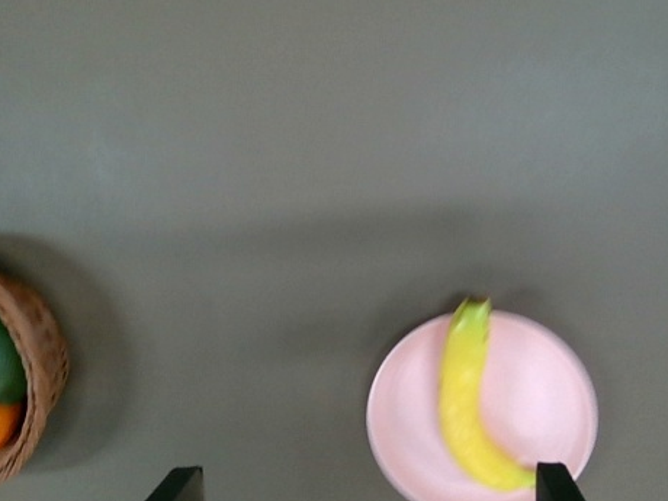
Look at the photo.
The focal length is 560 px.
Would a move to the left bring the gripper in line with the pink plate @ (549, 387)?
No
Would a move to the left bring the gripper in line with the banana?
No
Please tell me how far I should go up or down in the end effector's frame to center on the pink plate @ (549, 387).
Down 3.3in
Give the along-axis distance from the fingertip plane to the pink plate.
Around 12.8in
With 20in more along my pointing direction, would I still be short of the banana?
No
